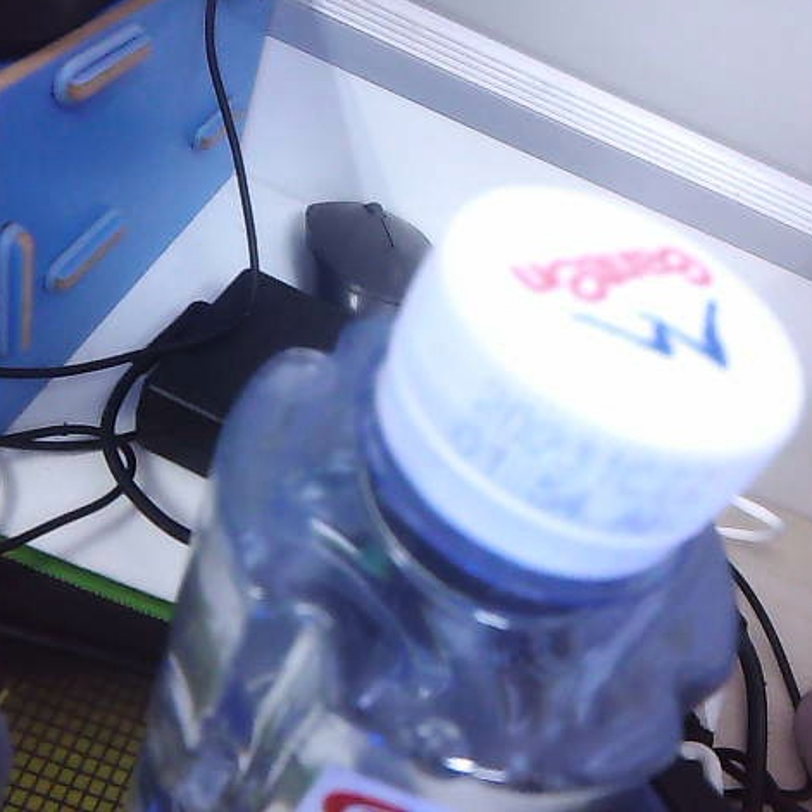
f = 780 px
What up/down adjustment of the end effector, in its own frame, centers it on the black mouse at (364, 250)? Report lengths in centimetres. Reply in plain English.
The up/down move of the end effector in its own frame that lines it up with the black mouse at (364, 250) is 4.2 cm down.
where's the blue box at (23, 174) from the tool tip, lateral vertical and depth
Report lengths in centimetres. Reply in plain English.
8.2 cm left, 2.6 cm up and 13.2 cm forward to reach the blue box at (23, 174).
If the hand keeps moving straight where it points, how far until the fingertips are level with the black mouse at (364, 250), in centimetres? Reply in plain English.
26.1 cm from the fingertips.
